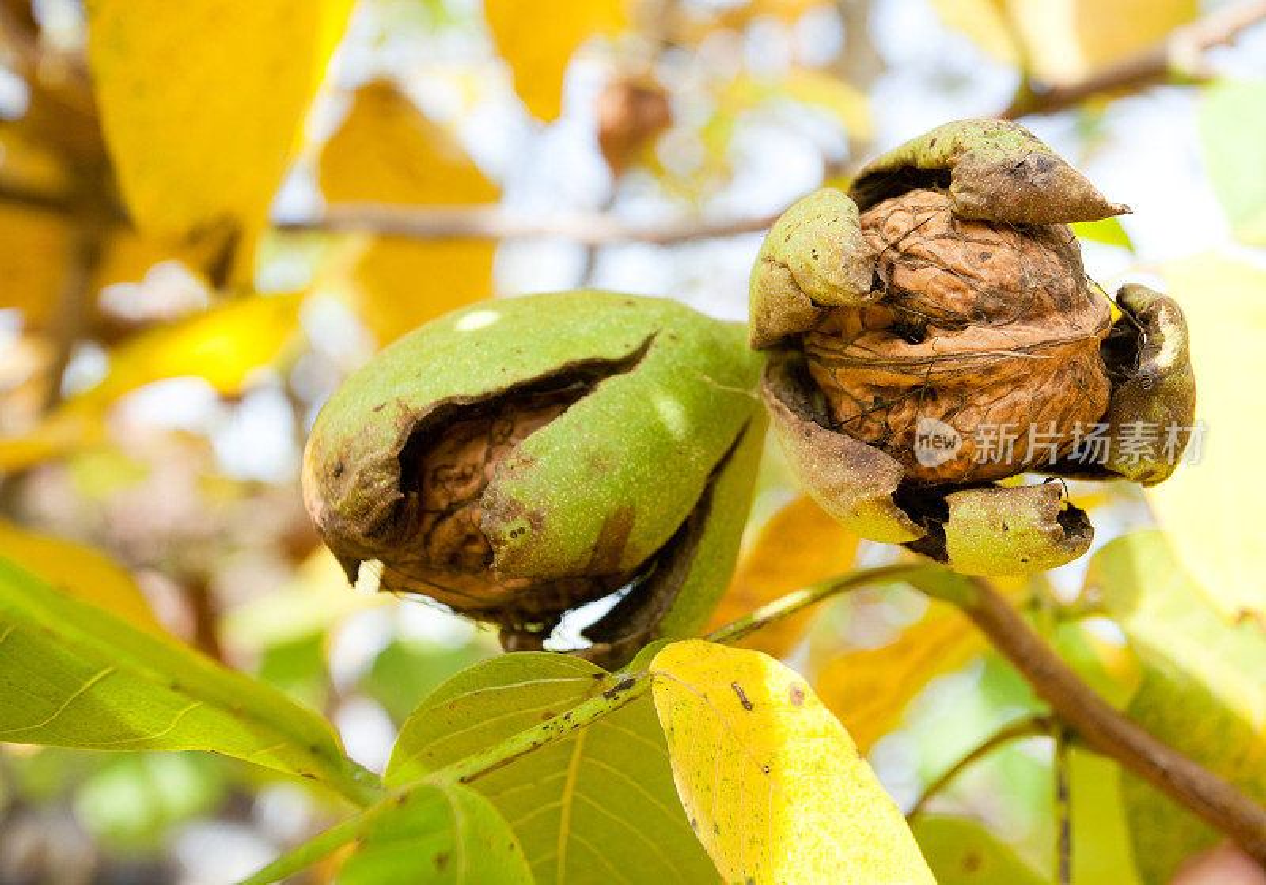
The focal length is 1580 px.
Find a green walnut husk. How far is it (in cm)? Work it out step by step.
Location: (961, 349)
Edges: (856, 178), (1084, 551)
Size in pixels = √((1084 - 856)² + (551 - 178)²) = 437 px
Real size ≈ 4.8 cm
Depth = focal length · real size / size in pixels = 1580 · 4.8 / 437 = 17.4 cm
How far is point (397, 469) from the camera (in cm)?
18.6
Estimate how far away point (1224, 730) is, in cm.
22.3
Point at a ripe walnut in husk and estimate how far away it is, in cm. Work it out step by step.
Location: (548, 463)
Edges: (304, 475), (757, 456)
Size in pixels = √((757 - 304)² + (475 - 456)²) = 453 px
Real size ≈ 5.5 cm
Depth = focal length · real size / size in pixels = 1580 · 5.5 / 453 = 19.2 cm
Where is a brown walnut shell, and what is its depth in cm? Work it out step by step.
Location: (964, 342)
Edges: (825, 314), (1106, 374)
Size in pixels = √((1106 - 825)² + (374 - 314)²) = 287 px
Real size ≈ 3.2 cm
Depth = focal length · real size / size in pixels = 1580 · 3.2 / 287 = 17.6 cm
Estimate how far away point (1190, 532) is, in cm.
20.0
